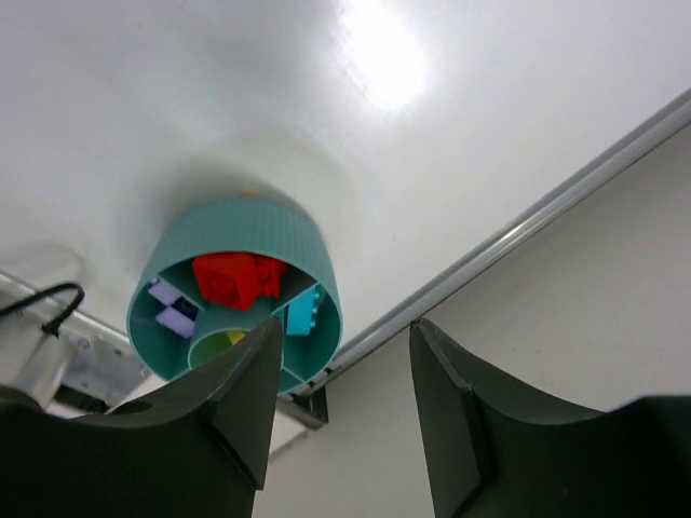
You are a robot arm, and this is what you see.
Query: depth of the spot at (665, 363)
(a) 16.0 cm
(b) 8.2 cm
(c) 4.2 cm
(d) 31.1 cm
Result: d
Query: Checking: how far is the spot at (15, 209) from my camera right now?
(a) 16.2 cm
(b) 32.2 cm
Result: b
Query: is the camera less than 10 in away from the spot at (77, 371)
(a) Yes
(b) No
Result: b
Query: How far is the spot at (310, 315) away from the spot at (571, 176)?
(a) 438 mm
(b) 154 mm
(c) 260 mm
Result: c
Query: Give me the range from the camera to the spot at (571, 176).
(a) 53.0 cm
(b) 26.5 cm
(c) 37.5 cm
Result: c
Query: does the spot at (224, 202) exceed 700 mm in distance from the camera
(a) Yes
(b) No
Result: b
